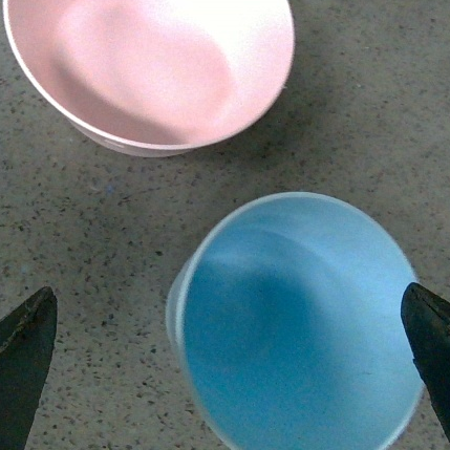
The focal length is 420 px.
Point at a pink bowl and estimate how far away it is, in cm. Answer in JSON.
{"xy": [158, 46], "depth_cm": 21.6}
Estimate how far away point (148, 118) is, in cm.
20.2
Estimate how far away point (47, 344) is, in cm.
9.3
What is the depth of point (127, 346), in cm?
17.9
